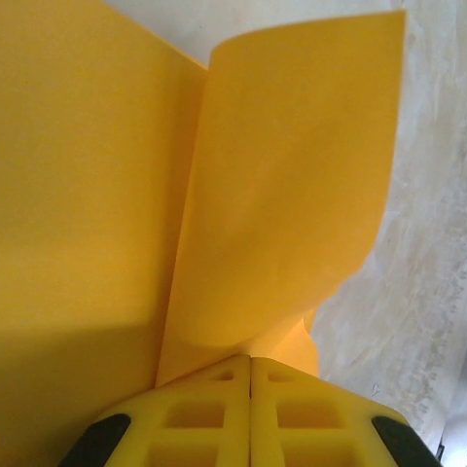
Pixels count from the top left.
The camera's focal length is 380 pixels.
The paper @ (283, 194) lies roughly 0.048 m from the fingertips.
